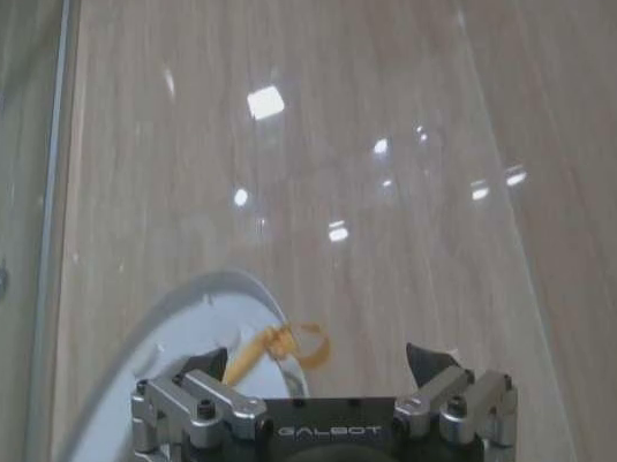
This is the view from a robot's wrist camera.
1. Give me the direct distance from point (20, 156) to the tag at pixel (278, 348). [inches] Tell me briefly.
Measured point to point, point (20, 156) and the tag at pixel (278, 348) are 43.3 inches apart.
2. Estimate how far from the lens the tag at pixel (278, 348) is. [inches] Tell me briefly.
The tag at pixel (278, 348) lies at roughly 17.3 inches from the camera.
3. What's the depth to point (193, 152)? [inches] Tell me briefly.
Along the camera's viewing axis, point (193, 152) is 37.4 inches out.
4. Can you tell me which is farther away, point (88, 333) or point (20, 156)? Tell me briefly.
For point (88, 333) versus point (20, 156), the deeper object is point (20, 156).
